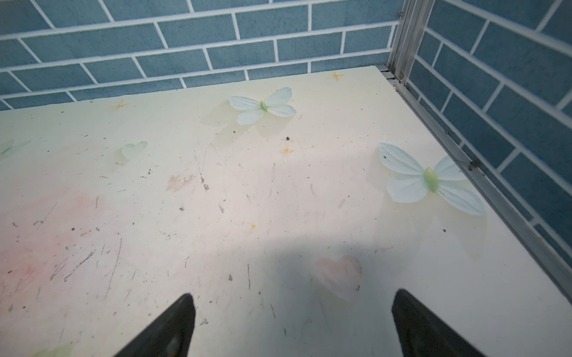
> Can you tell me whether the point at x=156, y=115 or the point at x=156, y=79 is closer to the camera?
the point at x=156, y=115
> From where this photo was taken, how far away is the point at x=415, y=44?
about 360 millimeters
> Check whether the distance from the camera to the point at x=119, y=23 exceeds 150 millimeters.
yes
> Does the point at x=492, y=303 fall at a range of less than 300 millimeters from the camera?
yes
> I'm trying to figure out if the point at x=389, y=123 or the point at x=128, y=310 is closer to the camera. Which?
the point at x=128, y=310
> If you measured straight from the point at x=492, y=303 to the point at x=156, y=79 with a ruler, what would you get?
about 548 millimeters
